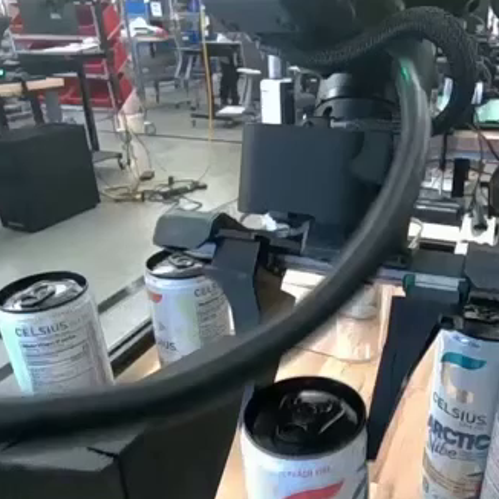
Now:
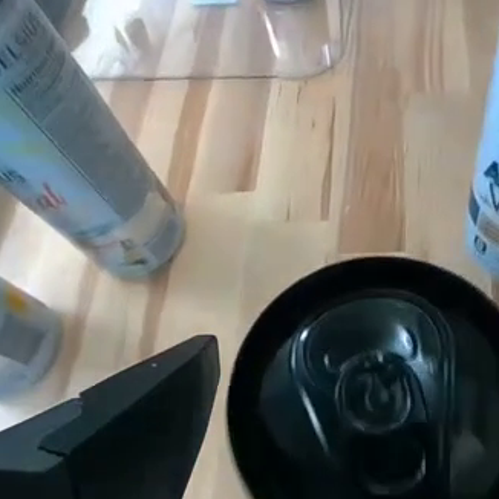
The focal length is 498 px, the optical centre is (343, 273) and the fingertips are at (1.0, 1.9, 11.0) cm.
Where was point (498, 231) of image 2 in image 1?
[433, 469]
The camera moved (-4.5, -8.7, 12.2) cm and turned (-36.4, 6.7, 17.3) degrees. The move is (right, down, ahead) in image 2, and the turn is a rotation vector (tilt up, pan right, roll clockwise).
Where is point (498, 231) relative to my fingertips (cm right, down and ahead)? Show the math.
Match in image 1: (433, 469)
Lens distortion: small
Corrected for the turn = (433, 469) rotated by (36.4, -6.7, -17.3) degrees = (375, 119)
Disparity in x = 375 - 498 = -123 px
Pixels from centre = 375 - 343 = 32 px
Depth = (focal length · move right - pixels from centre · move ahead) / disparity = (498 · (-4.5) - 32 · 12.2) / (-123) = (-2241 - 390.4) / (-123) = -2631.4 / (-123) = 21.4 cm
Right of the camera = (x - centre x) · depth / focal length = (498 - 343) · 21.4 / 498 = 6.7 cm
Down from the camera = (y - centre y) · depth / focal length = (231 - 273) · 21.4 / 498 = -1.8 cm
From the fingertips = (right, down, depth) - fingertips = (6.7, -1.8, 21.4) - (1.0, 1.9, 11.0) = (5.7, -3.7, 10.4) cm
Would closing now pinch that exact spot? no
